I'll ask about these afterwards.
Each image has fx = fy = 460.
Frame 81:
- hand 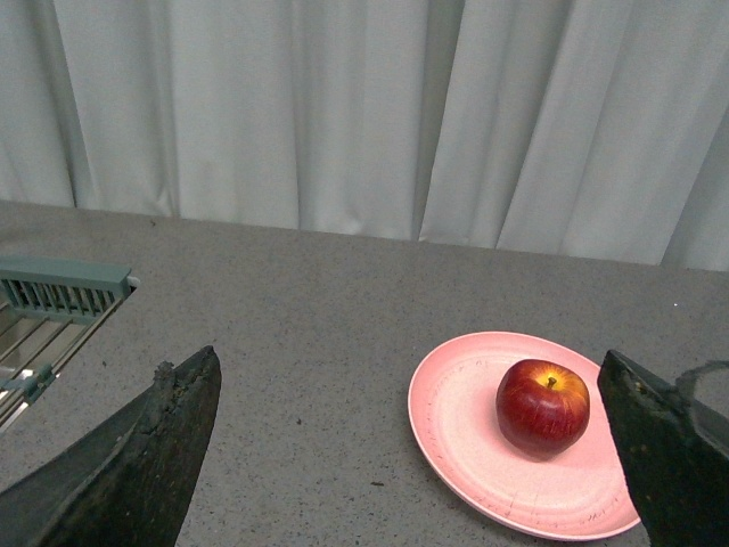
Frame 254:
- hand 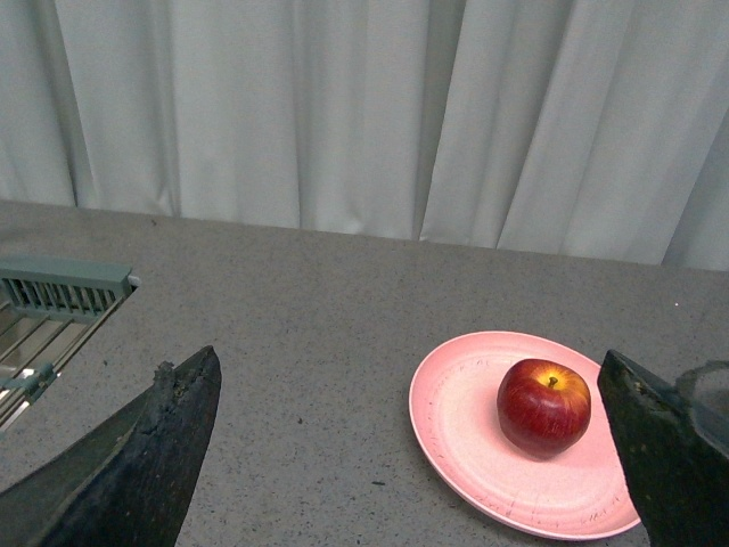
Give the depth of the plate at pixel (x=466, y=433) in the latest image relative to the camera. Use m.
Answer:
0.426 metres, roughly.
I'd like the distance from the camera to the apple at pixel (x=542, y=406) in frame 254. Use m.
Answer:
Maybe 0.374 metres.
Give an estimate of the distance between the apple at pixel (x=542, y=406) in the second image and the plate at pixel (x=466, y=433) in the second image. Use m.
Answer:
Estimated: 0.083 metres.
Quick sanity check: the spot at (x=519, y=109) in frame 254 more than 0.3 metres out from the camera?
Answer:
Yes
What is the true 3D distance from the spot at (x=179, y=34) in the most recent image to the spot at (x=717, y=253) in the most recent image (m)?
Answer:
roughly 0.878 metres
